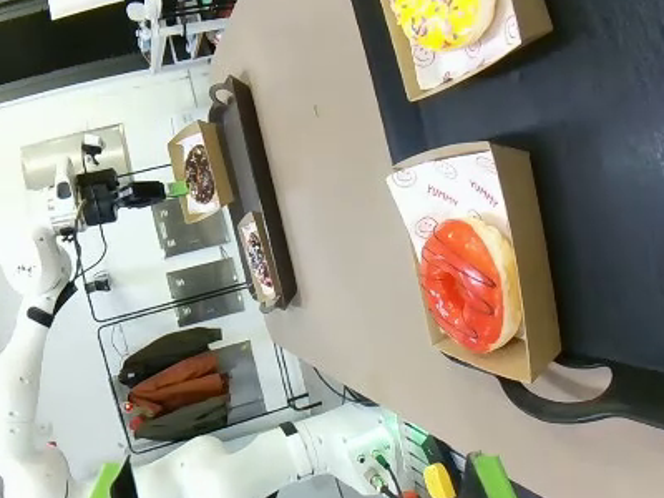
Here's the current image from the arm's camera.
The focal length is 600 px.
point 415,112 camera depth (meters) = 0.46
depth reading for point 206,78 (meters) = 4.53
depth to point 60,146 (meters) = 4.18
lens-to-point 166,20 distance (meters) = 3.09
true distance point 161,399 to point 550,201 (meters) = 4.24
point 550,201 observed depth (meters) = 0.34
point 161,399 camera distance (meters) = 4.19
